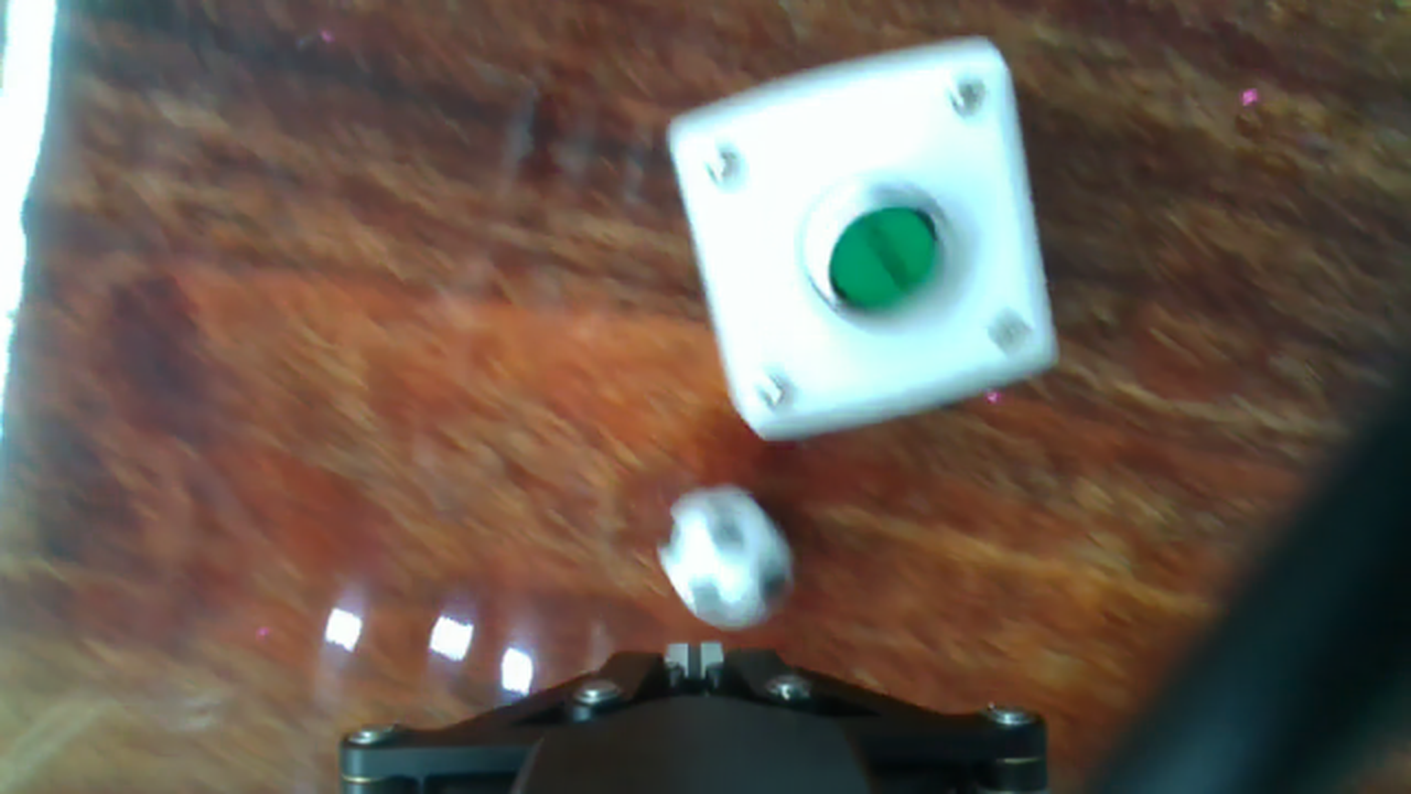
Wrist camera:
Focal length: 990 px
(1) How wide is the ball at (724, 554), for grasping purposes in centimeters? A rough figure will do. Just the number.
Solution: 4
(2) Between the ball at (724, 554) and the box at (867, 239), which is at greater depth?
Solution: ball
